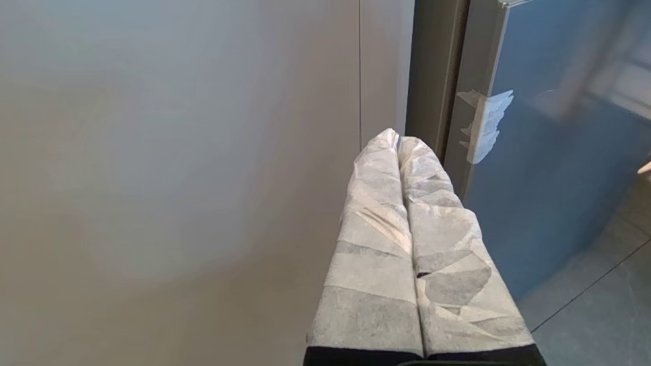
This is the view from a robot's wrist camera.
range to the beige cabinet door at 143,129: 348 millimeters.
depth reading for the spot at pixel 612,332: 960 millimeters.
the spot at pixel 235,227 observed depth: 469 millimeters.
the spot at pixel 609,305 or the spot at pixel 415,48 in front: The spot at pixel 415,48.
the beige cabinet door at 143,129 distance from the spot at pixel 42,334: 232 millimeters.
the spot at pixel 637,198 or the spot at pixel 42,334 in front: The spot at pixel 42,334.
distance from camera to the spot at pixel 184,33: 320 millimeters.
